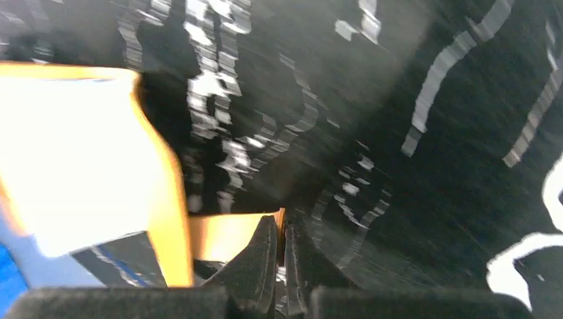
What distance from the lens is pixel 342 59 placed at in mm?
121

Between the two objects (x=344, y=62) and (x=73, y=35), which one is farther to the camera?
(x=73, y=35)

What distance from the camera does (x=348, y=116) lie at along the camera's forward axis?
0.129 meters

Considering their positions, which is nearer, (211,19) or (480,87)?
(480,87)

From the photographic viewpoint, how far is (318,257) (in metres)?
0.097

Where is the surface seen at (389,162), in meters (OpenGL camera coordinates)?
(0.038, -0.001, -0.128)

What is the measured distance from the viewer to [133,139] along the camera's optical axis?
0.586 ft

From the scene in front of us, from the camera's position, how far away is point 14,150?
178mm

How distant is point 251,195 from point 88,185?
0.286 feet

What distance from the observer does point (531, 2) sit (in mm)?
89

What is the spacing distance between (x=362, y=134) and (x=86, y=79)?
0.129m

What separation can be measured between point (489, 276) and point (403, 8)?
9.5 cm

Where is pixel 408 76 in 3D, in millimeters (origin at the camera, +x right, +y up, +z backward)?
(39, 25, -112)

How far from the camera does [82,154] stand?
184 millimetres

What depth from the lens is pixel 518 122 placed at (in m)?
0.101

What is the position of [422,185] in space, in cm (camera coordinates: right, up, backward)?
(4.8, -0.9, -12.5)

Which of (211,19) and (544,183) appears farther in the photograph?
(211,19)

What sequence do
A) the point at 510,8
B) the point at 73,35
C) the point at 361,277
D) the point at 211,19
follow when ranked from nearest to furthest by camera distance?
the point at 510,8, the point at 211,19, the point at 361,277, the point at 73,35

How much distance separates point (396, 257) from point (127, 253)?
0.218m

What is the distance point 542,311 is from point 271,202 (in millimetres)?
110

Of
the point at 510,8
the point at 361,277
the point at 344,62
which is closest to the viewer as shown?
the point at 510,8

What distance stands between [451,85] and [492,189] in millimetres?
36

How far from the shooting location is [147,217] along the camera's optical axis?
19.6cm
